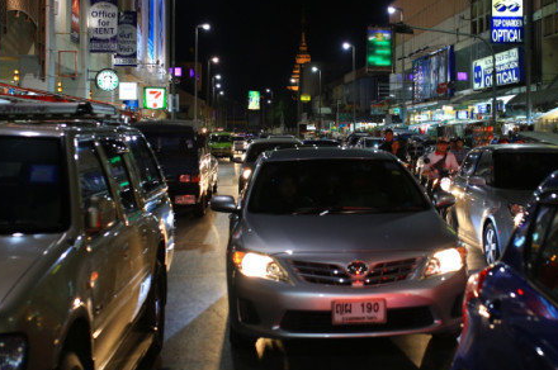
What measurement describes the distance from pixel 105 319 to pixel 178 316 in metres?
3.60

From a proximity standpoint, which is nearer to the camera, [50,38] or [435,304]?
[435,304]

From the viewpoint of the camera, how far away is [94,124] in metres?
6.04

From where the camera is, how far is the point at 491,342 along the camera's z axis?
3.07 metres

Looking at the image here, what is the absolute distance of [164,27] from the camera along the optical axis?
6783 cm

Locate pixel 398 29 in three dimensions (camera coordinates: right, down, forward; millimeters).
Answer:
(7656, -9934, 47412)

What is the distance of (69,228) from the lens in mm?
4130

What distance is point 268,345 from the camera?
6671 mm

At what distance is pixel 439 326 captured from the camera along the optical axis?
5.64m

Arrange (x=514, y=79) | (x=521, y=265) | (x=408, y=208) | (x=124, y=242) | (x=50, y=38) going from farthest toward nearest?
(x=514, y=79), (x=50, y=38), (x=408, y=208), (x=124, y=242), (x=521, y=265)

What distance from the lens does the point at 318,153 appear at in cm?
773

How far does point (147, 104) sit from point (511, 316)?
50365 millimetres

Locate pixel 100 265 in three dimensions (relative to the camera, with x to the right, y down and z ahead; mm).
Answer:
(-993, 450, 4373)

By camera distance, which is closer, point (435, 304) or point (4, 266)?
point (4, 266)

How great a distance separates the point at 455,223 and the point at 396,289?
7533 mm

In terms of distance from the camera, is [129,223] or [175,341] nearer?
[129,223]

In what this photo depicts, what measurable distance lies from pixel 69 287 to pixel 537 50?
36269mm

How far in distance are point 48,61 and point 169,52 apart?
5002 cm

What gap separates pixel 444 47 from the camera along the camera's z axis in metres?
55.1

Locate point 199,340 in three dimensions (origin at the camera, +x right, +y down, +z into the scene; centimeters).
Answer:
(-71, 140, 697)

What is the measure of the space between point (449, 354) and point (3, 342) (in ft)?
13.2

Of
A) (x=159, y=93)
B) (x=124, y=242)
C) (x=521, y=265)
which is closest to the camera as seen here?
(x=521, y=265)

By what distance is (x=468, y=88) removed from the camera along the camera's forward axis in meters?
49.5
